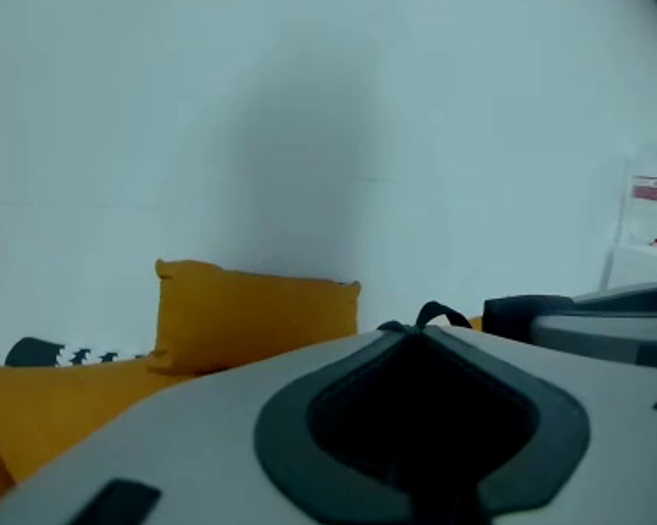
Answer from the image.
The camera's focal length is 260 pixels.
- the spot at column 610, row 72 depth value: 50.8 centimetres
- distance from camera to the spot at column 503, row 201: 57.9 centimetres
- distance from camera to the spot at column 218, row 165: 45.2 centimetres
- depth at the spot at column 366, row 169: 49.8 centimetres
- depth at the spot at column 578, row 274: 75.8 centimetres
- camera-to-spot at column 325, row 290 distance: 50.5 centimetres
